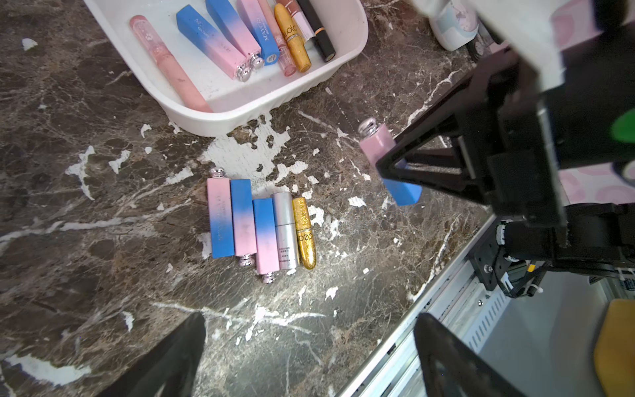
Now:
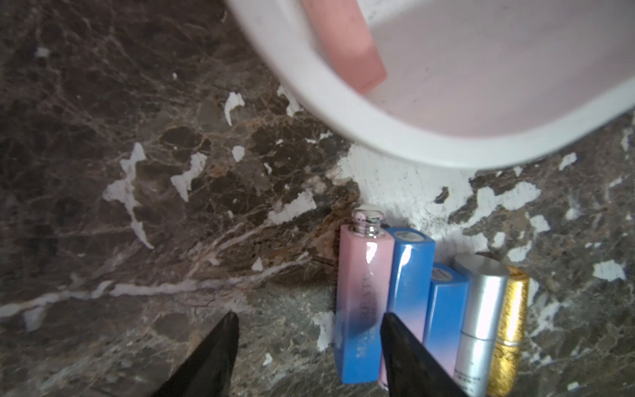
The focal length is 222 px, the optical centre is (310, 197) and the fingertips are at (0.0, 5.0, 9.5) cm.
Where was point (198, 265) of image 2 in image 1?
[123, 208]
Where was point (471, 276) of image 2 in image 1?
[273, 195]
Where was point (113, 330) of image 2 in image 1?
[58, 255]
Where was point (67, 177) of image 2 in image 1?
[44, 162]
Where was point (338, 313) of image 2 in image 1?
[211, 229]
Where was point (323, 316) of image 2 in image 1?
[204, 236]
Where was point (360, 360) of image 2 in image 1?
[221, 241]
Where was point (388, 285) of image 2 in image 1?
[230, 200]
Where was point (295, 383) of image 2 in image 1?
[190, 283]
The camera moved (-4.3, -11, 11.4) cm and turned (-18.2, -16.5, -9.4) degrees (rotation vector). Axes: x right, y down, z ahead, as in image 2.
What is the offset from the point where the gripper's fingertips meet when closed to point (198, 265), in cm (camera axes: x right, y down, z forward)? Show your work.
In image 1: (123, 208)
Lens distortion: small
Corrected for the turn = (123, 208) rotated by (18.2, 16.5, 9.4) degrees = (213, 117)
Shift in y = 117 - 265 = -148 px
Pixels from centre = 117 - 197 = -80 px
Depth = (focal length · move down - pixels from centre · move ahead) / shift = (222 · (-11) - (-80) · 11.4) / (-148) = (-2442 - (-912)) / (-148) = -1530 / (-148) = 10.3 cm
Right of the camera ≈ -5.1 cm
Down from the camera ≈ 2.9 cm
Offset = (right, down, depth) - fingertips = (-5.1, 2.9, 10.3) - (0.0, 5.0, 9.5) = (-5.1, -2.1, 0.8) cm
Between the fingers? no
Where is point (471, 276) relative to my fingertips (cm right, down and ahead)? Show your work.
In image 1: (273, 195)
Lens distortion: small
Corrected for the turn = (273, 195) rotated by (18.2, 16.5, 9.4) degrees = (344, 121)
Shift in y = 121 - 276 = -155 px
Pixels from centre = 121 - 197 = -76 px
Depth = (focal length · move down - pixels from centre · move ahead) / shift = (222 · (-11) - (-76) · 11.4) / (-155) = (-2442 - (-866.4)) / (-155) = -1575.6 / (-155) = 10.2 cm
Right of the camera ≈ 7.5 cm
Down from the camera ≈ 3.3 cm
Offset = (right, down, depth) - fingertips = (7.5, 3.3, 10.2) - (0.0, 5.0, 9.5) = (7.5, -1.7, 0.7) cm
Between the fingers? no
